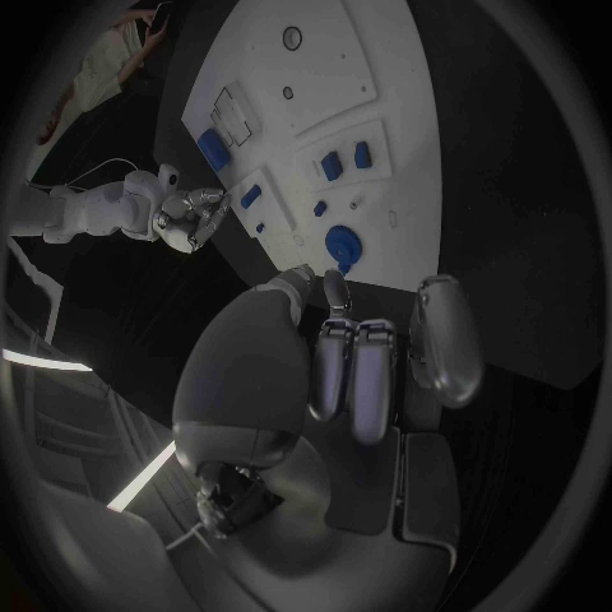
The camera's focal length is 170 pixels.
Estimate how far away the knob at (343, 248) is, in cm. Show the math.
Actual size ≈ 5.4 cm
Opposite edges: (330, 256), (360, 238)
Size in the image = √((360 - 330)² + (256 - 238)²) = 35 px
Depth = focal length × actual size / size in the image = 170 × 5.4 / 35 = 26.2 cm
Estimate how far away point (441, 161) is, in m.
0.12
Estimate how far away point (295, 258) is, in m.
0.38
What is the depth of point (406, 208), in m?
0.17
